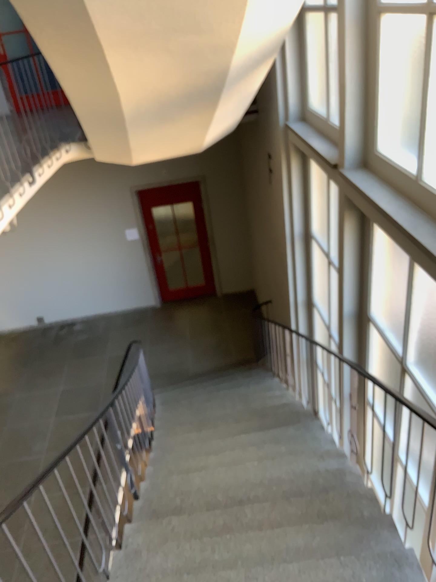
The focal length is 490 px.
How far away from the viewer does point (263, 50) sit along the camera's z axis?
10.6 feet

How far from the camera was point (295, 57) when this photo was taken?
447 centimetres

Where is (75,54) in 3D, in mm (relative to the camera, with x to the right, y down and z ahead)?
(-816, -1321, 2807)

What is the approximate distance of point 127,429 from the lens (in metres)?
3.49

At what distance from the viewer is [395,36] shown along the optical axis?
278 cm

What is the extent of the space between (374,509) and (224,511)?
3.04 feet

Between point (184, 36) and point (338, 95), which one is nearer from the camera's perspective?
point (184, 36)

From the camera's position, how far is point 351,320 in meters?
3.96

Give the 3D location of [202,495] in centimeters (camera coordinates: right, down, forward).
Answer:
(-10, 148, 342)

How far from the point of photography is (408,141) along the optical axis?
263 cm

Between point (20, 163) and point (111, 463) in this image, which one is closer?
point (111, 463)

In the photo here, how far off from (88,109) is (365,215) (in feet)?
7.13

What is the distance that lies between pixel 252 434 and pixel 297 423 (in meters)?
0.50

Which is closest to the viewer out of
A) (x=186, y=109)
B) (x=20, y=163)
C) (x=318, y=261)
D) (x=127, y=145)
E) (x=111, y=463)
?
(x=111, y=463)

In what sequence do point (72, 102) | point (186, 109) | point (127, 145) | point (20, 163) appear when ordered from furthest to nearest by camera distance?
point (127, 145)
point (20, 163)
point (186, 109)
point (72, 102)

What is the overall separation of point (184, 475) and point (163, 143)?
302cm

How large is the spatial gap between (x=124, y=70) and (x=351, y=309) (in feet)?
7.99

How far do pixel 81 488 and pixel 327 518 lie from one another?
144cm

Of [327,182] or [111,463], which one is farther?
[327,182]

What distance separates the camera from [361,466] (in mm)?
3578

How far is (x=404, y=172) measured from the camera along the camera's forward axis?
2771 millimetres

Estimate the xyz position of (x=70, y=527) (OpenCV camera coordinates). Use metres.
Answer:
(-0.67, 1.11, 2.24)

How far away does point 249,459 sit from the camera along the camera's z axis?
394cm
